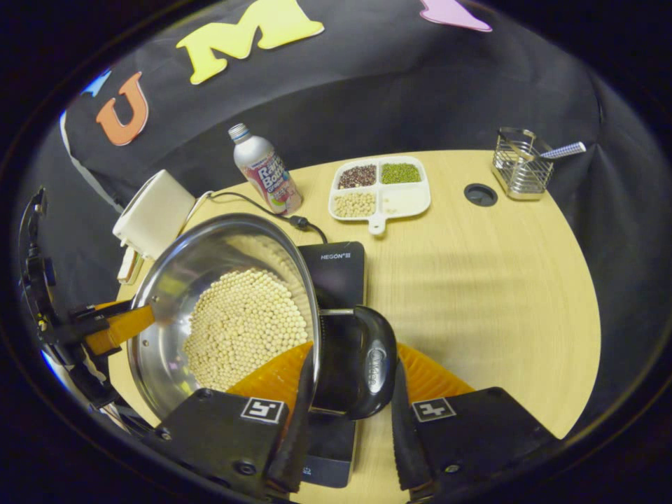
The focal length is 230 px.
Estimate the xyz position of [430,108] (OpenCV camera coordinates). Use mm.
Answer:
(196, -353, 357)

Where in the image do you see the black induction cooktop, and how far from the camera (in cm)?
(339, 274), 22.6 cm

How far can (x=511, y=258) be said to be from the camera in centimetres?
20.4

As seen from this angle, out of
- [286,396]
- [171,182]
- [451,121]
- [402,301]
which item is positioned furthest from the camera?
[171,182]

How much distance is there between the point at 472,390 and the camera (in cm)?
6.7

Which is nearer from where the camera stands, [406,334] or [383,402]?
[383,402]

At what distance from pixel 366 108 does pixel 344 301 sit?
452 millimetres

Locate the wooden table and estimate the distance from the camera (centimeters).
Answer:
(492,280), 20.1 centimeters

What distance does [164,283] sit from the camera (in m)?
0.220

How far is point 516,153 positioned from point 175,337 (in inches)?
20.70

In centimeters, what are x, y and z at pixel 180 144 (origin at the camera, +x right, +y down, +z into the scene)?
(-47.5, -37.1, 47.8)

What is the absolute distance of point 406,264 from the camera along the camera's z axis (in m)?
0.251

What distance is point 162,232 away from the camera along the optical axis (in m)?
0.439

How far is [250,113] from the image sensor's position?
1.371 feet

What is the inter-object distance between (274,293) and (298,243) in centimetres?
13.9

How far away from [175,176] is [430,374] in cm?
87.4

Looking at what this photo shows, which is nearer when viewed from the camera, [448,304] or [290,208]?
[448,304]

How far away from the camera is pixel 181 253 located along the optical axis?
0.223m

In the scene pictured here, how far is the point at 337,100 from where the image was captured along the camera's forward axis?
383 millimetres
